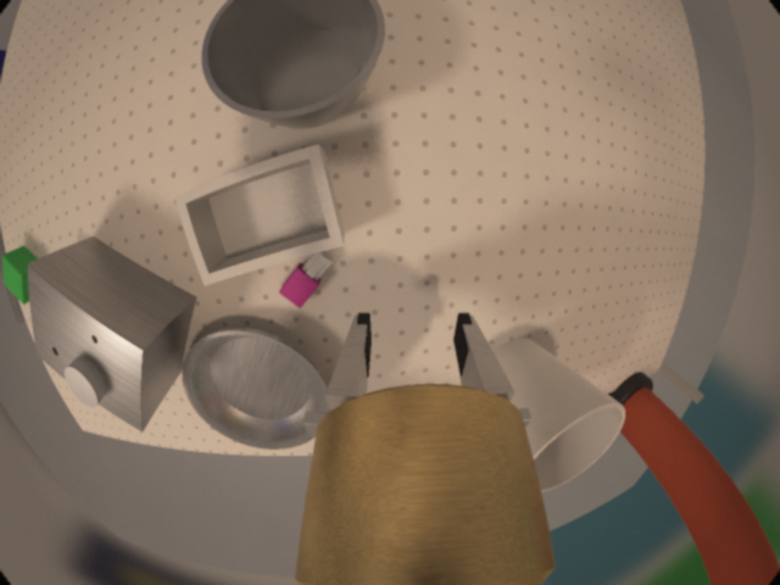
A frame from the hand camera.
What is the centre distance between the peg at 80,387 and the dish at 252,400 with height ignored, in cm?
about 10.9 cm

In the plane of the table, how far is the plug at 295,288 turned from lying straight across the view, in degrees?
about 47 deg

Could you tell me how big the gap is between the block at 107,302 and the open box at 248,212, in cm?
about 3.4 cm

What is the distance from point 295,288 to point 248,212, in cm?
about 5.4 cm

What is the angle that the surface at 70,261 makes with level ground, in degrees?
about 90 deg

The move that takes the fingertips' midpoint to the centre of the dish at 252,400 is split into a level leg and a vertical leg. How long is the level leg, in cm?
about 12.7 cm

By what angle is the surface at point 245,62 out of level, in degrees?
about 84 deg

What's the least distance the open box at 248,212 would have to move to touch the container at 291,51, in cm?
about 1.2 cm

